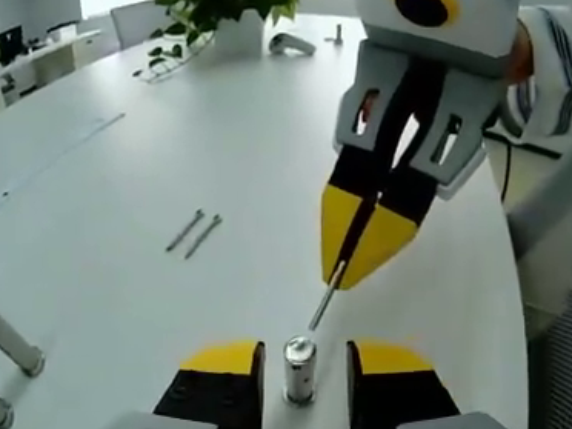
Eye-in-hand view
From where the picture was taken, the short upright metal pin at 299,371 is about 13 cm away.
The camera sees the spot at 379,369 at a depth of 9 cm.
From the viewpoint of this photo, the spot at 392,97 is 15 cm away.
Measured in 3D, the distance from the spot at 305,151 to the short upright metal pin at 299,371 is 28 cm.
